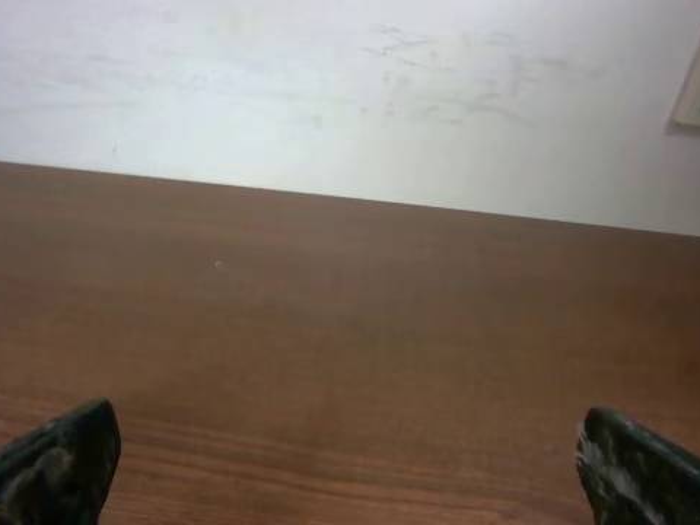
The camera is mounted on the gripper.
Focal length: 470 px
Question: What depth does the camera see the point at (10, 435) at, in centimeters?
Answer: Around 28.2 cm

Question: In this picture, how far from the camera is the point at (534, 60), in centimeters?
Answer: Around 52.6 cm

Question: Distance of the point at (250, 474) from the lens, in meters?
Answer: Around 0.272 m

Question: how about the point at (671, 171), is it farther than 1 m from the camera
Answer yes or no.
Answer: No

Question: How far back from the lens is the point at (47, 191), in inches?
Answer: Around 22.7 in

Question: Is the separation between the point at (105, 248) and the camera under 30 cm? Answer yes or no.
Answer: No

